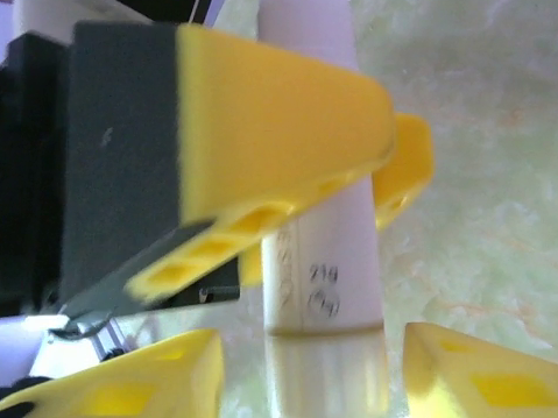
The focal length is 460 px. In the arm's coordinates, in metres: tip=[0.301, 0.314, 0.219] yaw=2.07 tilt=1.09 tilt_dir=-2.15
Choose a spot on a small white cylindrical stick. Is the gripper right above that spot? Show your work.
Small white cylindrical stick: at (318, 240)
Spot straight below the gripper: (312, 347)
Error right in the picture ≈ 0.013 m
Error up in the picture ≈ 0.017 m
Picture right, in the arm's axes = (cos(yaw), sin(yaw)) = (cos(2.07), sin(2.07)) = (-0.479, 0.878)
Picture up, in the arm's axes = (-sin(yaw), cos(yaw)) = (-0.878, -0.479)
Move = error right * picture right + error up * picture up = 0.013 * (-0.479, 0.878) + 0.017 * (-0.878, -0.479) = (-0.021, 0.003) m
Goal = tip + move = (0.301, 0.314) + (-0.021, 0.003) = (0.280, 0.317) m
Distance to move = sqrt((-0.021)^2 + 0.003^2) = 0.021 m
Lined up (within 0.02 m)? 0.021 >= 0.02, so no
